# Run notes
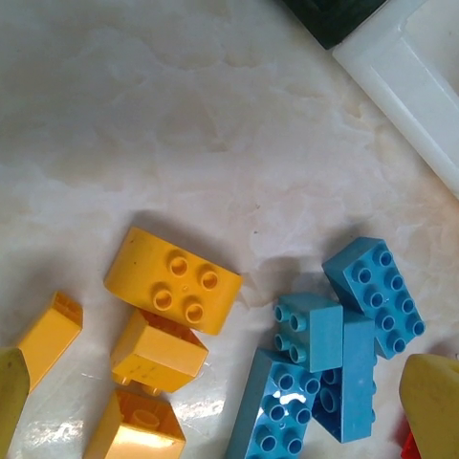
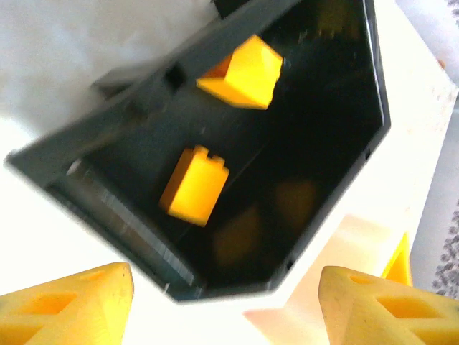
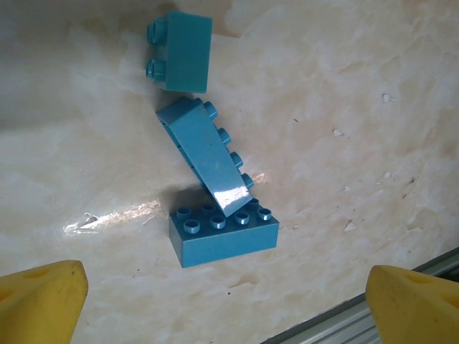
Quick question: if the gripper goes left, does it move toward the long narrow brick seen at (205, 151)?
yes
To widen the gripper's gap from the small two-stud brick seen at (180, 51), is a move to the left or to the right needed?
right
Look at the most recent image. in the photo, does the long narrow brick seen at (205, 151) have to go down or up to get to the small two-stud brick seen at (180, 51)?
up
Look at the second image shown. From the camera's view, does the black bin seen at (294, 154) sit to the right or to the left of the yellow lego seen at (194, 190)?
right
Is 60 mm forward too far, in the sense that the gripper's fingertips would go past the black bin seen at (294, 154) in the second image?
no
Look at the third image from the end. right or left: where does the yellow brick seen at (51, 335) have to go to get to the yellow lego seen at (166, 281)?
right
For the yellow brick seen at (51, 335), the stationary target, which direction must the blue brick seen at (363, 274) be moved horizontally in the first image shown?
left
